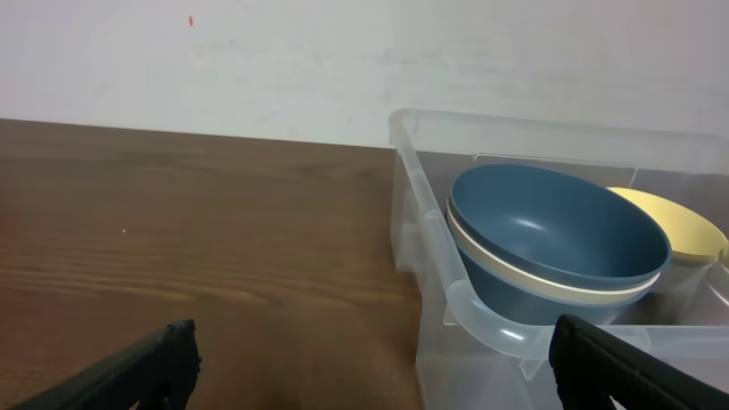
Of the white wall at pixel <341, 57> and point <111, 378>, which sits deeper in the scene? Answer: white wall at pixel <341, 57>
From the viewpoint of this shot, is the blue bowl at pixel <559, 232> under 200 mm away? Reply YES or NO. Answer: NO.
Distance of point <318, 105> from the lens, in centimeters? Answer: 57.9
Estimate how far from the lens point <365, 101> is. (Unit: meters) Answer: 0.580
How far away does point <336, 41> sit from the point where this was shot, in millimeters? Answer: 533
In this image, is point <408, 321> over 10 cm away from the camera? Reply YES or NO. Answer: YES.
